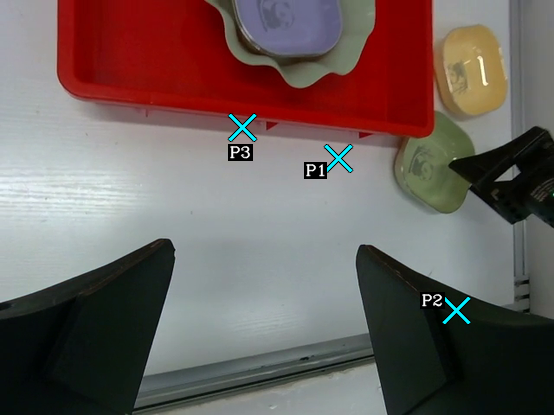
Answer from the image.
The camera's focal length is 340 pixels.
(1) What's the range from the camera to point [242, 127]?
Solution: 16.9 inches
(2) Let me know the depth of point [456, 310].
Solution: 2.9 inches
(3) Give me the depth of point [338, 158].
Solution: 19.1 inches
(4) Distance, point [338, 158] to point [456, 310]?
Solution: 16.7 inches
